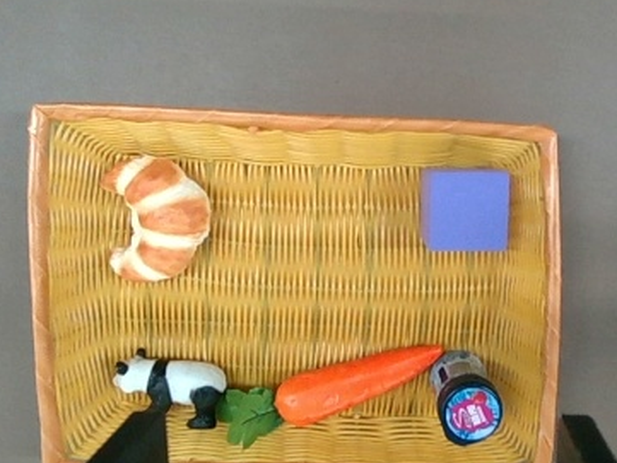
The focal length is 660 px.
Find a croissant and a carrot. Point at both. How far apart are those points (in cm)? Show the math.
Croissant: at (171, 209), depth ≈ 50.2 cm
Carrot: at (317, 393), depth ≈ 53.5 cm
Gap across the image ≈ 18.3 cm
Depth gap = 53.5 - 50.2 = 3.3 cm
Distance = √(gap across the image² + depth gap²) = √(18.3² + 3.3²) = 18.6 cm
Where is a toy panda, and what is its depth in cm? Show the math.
Pixel: (168, 380)
Edge pixels: (117, 375), (220, 400)
Size in pixels = √((220 - 117)² + (400 - 375)²) = 106 px
True size ≈ 8.5 cm
Distance = focal length · true size / size in pixels = 660 · 8.5 / 106 = 52.9 cm
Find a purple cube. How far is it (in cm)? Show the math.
Pixel: (464, 200)
Edge pixels: (421, 210), (508, 210)
Size in pixels = 508 - 421 = 87 px
True size ≈ 6.6 cm
Distance = focal length · true size / size in pixels = 660 · 6.6 / 87 = 50.1 cm
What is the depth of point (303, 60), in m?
0.556
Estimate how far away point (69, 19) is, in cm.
54.1
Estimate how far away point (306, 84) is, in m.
0.557
